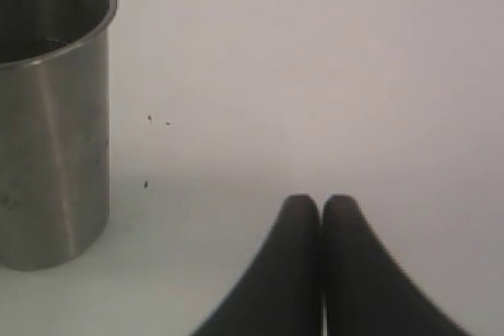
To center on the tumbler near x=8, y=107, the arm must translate left.
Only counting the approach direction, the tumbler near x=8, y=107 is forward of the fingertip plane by 0.12 m.
